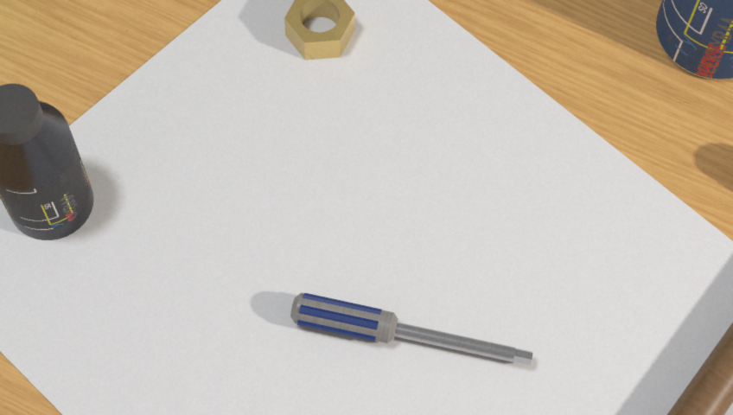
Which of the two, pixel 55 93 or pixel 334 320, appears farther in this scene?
pixel 55 93

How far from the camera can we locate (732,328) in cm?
76.2

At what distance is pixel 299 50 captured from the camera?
0.856 m

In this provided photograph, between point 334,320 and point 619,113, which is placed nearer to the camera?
point 334,320

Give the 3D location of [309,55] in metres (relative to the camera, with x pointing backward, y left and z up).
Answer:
(-0.852, 0.036, 0.095)

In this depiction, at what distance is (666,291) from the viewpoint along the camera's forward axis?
0.792m

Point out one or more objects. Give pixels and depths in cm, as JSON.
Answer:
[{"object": "bottle", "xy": [41, 168], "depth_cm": 72.9}, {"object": "nut", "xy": [320, 41], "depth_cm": 83.9}]

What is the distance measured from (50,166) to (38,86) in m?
0.131

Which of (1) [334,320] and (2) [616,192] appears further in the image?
(2) [616,192]

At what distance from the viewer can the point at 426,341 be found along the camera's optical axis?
76.5cm

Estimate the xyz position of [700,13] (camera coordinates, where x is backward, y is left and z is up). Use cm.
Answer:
(-80.3, -19.8, 11.5)

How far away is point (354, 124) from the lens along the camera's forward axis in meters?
0.837

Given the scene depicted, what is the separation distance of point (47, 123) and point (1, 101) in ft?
0.092

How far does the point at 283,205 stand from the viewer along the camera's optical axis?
2.665ft

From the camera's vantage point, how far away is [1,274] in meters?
0.790

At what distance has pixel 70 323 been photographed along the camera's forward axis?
778 mm

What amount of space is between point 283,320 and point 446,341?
9.5 cm

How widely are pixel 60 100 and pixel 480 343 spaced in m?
0.302
